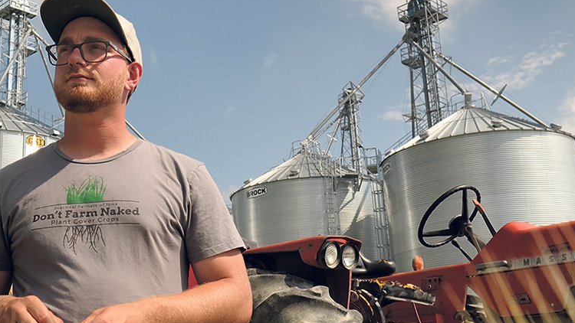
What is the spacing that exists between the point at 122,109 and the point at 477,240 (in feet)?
10.6

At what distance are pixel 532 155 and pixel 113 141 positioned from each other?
19.2 metres

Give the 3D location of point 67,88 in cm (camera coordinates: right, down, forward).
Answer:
(-53, -18, 148)

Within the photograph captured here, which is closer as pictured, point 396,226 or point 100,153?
point 100,153

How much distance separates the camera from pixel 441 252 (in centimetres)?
1886

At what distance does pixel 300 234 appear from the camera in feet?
76.7

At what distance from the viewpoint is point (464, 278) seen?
419cm

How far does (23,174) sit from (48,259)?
0.27m

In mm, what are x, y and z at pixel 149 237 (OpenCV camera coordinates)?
(-314, 173, 1384)

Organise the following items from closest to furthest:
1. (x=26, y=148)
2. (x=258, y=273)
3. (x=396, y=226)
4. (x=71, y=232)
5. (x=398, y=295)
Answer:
(x=71, y=232) → (x=258, y=273) → (x=398, y=295) → (x=26, y=148) → (x=396, y=226)

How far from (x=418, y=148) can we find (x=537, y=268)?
1713 centimetres

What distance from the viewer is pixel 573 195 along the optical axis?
19.2m

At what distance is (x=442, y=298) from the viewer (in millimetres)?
4180

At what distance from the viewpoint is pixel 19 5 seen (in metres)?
21.8

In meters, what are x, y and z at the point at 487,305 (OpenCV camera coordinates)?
(1.16, 0.84, 3.74)

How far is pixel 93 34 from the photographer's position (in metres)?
1.54

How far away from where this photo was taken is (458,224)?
13.1ft

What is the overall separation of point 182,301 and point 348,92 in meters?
27.3

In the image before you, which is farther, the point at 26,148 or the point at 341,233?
the point at 341,233

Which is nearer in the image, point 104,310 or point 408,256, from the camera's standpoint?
point 104,310

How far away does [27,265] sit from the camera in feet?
4.51

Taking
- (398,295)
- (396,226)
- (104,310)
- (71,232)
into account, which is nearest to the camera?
(104,310)

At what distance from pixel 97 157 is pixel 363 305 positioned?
7.86 feet
